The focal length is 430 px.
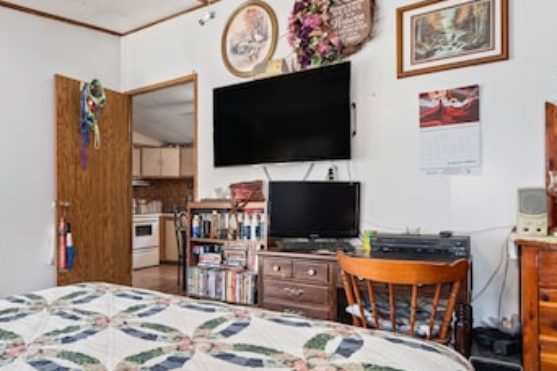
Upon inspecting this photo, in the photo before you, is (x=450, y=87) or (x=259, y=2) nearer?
(x=450, y=87)

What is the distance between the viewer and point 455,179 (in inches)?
108

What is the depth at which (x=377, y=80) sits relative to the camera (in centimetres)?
298

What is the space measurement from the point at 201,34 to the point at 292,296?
89.9 inches

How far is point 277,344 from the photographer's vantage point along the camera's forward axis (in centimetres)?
121

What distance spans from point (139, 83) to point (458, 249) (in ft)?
9.82

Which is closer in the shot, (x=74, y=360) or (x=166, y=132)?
(x=74, y=360)

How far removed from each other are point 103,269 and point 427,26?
3044mm

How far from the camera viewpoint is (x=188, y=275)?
3.18 metres

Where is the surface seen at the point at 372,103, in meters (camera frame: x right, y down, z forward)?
(0.55, -0.52, 2.98)

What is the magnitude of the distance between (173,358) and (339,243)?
1.95 m

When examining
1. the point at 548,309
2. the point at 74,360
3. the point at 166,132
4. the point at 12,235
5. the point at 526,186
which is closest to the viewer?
the point at 74,360

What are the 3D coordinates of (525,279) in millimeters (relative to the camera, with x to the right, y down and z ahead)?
(1030, 418, 2147)

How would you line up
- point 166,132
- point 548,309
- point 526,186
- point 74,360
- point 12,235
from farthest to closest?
point 166,132 → point 12,235 → point 526,186 → point 548,309 → point 74,360

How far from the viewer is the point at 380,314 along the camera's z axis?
2.19 meters

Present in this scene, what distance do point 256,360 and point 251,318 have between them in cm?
35

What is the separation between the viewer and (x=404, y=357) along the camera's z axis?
3.84 ft

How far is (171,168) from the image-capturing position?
692cm

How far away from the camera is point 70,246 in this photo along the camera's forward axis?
10.7 ft

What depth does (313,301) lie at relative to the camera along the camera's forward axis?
2615 mm

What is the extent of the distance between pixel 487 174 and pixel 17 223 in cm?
323

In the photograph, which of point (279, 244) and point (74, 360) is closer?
point (74, 360)

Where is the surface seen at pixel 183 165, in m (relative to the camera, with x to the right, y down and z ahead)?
(-1.62, -0.33, 6.96)
